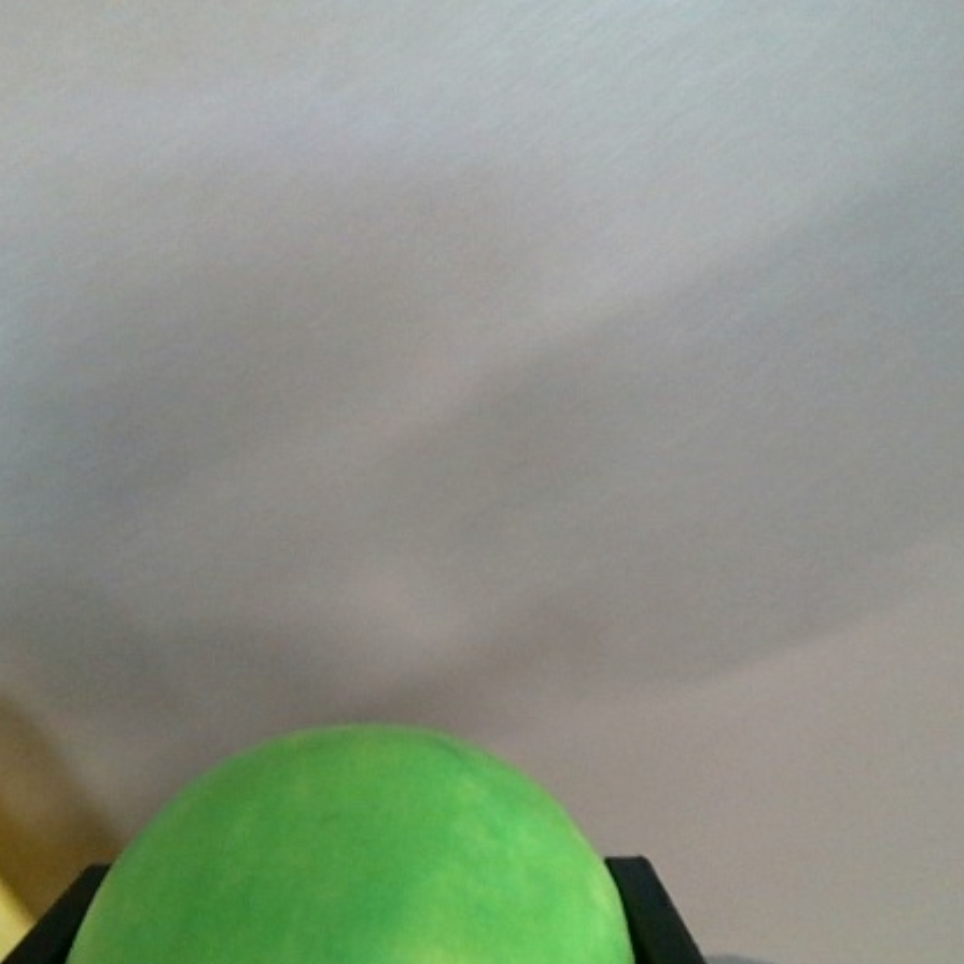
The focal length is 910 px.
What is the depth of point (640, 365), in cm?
20.8
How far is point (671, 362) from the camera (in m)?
0.208
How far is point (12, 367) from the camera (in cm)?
20.3
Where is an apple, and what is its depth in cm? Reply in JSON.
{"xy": [362, 923], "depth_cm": 10.4}
